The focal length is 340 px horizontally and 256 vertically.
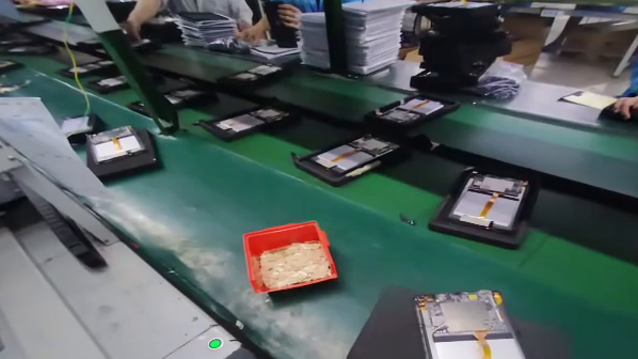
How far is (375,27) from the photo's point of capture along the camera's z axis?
1.302 meters

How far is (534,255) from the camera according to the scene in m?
0.495

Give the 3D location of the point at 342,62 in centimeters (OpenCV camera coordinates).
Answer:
(9.1, -54.0, 138.6)

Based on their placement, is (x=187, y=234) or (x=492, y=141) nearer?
(x=187, y=234)

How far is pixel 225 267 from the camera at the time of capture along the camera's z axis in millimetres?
568

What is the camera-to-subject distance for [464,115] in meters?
1.009

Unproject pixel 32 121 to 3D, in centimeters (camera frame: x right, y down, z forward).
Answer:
(-40.3, -10.1, 56.2)

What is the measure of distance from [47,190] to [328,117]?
2.303 feet

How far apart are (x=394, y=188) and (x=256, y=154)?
0.380 meters

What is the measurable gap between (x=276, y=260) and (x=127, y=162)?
59.6cm

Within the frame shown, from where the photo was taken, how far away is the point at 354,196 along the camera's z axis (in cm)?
69.6

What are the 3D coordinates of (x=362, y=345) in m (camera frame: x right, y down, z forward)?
(0.053, 0.274, 0.376)

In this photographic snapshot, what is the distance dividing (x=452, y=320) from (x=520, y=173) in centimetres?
48.1

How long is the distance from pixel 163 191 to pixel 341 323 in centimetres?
57.7

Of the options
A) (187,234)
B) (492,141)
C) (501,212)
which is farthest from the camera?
(492,141)

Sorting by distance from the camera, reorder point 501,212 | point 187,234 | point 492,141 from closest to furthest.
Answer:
point 501,212
point 187,234
point 492,141

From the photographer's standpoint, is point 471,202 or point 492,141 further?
point 492,141

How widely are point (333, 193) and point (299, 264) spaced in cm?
24.1

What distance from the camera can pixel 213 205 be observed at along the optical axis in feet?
2.403

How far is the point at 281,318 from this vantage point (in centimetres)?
45.9

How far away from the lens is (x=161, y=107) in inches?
41.03

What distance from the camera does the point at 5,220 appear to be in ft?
2.766
